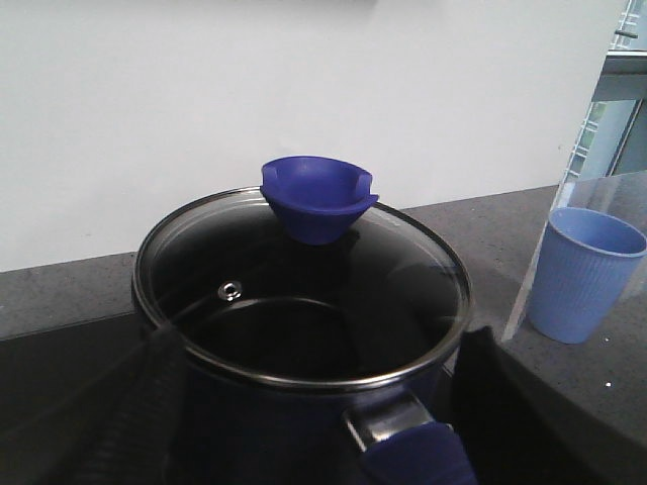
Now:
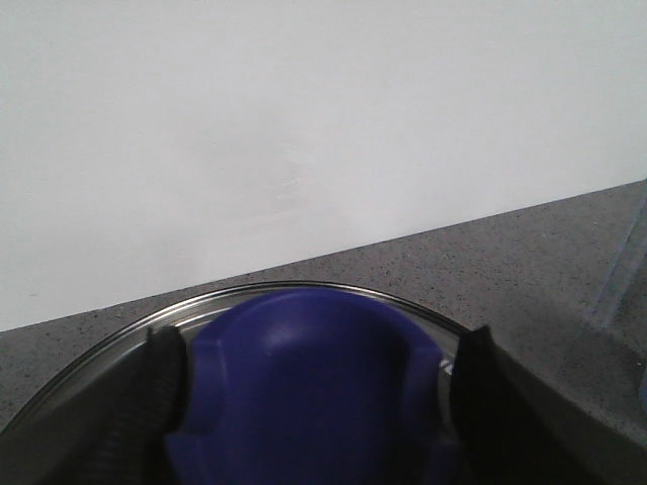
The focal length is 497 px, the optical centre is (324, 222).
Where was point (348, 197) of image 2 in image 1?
hidden
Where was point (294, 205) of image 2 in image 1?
hidden
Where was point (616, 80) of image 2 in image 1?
[524, 102]
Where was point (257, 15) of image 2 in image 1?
[264, 38]
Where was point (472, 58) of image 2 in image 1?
[415, 78]
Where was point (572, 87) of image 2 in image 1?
[491, 105]
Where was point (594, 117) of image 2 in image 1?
[510, 130]
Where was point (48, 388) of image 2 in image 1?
[166, 220]
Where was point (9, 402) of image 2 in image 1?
[76, 304]
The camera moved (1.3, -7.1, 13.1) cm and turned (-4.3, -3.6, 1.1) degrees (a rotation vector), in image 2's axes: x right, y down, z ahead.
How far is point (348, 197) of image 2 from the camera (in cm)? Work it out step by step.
Match in image 1: hidden, so can't triangulate
Estimated depth ≈ 42.9 cm
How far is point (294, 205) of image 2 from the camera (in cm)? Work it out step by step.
Match in image 1: hidden, so can't triangulate
Estimated depth ≈ 40.9 cm
